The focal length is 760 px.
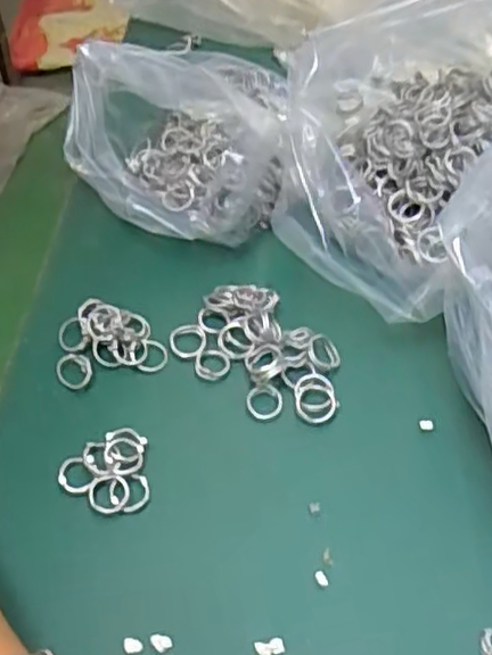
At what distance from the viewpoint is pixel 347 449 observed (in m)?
0.414

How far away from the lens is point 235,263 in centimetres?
49.7

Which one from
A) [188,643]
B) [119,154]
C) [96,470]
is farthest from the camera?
[119,154]

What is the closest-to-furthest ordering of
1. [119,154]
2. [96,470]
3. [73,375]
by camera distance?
[96,470], [73,375], [119,154]

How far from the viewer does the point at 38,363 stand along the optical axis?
1.411 feet

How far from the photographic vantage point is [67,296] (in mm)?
460

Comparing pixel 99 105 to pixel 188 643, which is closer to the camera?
pixel 188 643

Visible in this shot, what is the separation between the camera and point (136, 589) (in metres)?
0.354

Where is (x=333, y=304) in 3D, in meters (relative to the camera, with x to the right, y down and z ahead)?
(0.053, -0.014, 0.477)

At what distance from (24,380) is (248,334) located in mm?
133

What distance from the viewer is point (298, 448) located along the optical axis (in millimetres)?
412

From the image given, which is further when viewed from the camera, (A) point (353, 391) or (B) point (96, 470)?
(A) point (353, 391)

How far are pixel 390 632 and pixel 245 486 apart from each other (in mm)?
98

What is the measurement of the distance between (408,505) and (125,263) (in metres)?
0.227

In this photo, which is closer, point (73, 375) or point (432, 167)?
point (73, 375)

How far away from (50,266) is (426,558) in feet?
0.935

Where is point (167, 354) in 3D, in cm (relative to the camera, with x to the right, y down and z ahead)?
(-4.6, 1.6, 44.4)

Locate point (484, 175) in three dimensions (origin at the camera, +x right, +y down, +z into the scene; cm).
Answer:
(11.0, -7.0, 36.8)

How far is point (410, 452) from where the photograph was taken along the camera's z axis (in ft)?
1.362

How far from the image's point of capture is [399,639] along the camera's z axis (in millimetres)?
350

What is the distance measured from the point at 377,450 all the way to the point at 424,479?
1.09 inches

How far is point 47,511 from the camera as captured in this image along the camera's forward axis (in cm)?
37.9

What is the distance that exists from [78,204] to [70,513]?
252 mm
